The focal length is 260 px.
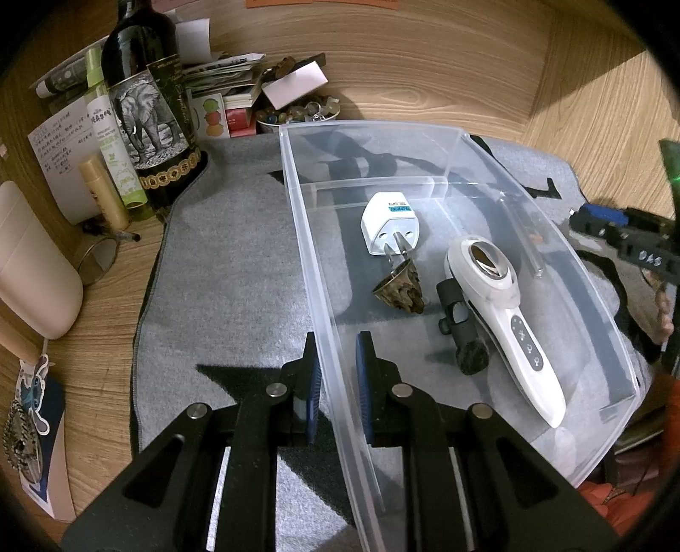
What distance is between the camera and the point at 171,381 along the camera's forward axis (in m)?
0.131

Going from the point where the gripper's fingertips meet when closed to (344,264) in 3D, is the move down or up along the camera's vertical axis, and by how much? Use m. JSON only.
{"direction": "up", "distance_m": 0.042}

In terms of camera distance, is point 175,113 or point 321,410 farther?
point 175,113

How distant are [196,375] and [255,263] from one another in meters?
0.092

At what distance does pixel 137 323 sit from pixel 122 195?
164 millimetres

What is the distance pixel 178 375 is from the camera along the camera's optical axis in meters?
0.134

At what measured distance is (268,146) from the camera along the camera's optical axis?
254 mm

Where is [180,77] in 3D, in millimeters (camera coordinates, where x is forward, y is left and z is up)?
(141, 134, 166)

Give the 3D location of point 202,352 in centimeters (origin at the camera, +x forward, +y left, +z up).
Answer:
(14.5, 8.7, -5.0)

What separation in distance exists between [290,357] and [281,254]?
0.267ft

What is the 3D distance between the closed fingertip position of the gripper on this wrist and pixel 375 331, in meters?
0.039

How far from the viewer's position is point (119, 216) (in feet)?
0.702

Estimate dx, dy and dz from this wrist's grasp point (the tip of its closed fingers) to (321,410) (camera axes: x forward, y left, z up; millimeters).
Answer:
(0, 10, -41)

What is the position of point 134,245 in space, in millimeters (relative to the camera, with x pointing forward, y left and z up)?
(213, 217, 31)

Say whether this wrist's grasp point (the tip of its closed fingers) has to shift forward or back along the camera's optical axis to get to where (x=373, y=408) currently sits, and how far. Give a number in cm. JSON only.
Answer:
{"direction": "back", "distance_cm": 5.8}

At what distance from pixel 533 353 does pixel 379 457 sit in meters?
0.116

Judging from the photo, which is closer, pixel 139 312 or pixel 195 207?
pixel 139 312

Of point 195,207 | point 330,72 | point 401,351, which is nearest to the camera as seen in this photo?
point 401,351

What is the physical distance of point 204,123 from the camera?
0.737 feet

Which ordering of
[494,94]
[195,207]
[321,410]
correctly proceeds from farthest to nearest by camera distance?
[494,94] → [195,207] → [321,410]

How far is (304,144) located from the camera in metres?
0.178

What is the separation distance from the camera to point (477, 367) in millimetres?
126

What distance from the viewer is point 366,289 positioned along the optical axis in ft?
0.590

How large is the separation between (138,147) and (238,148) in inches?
4.58

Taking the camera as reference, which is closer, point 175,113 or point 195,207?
point 175,113

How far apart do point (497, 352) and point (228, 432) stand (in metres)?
0.169

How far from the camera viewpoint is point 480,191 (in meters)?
0.190
